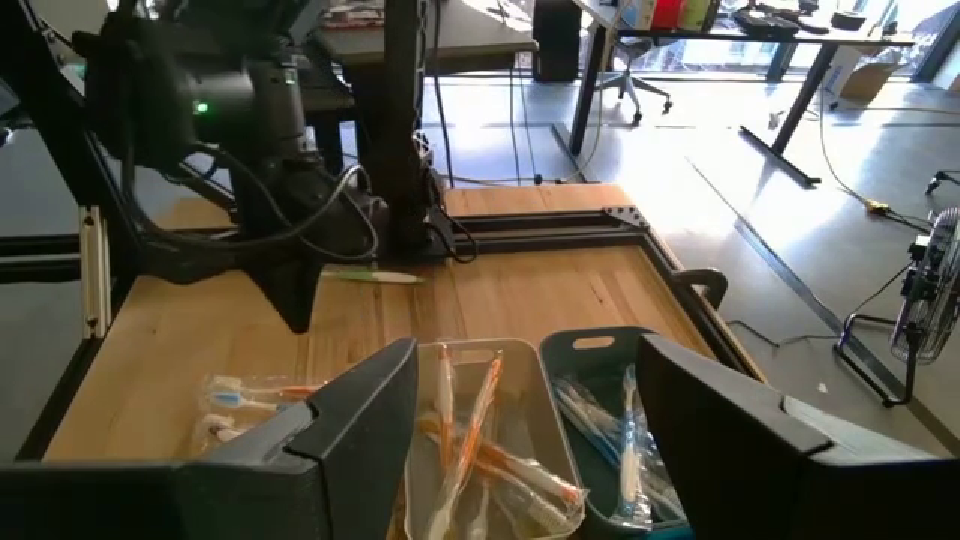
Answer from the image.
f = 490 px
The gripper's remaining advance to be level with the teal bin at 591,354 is 0.368 meters.
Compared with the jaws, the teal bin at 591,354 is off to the right.
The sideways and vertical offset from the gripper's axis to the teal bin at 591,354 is 0.100 meters to the right and 0.218 meters down.
